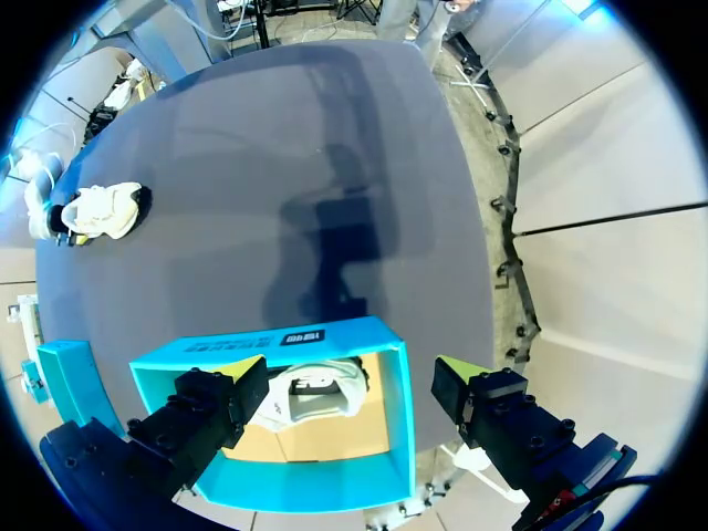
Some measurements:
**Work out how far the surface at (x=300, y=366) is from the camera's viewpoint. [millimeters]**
277

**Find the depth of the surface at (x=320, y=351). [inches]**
9.1

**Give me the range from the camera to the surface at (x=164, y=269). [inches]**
13.0

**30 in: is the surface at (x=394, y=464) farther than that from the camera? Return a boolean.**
False

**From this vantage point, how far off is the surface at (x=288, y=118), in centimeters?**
35.4

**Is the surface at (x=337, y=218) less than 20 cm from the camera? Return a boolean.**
False

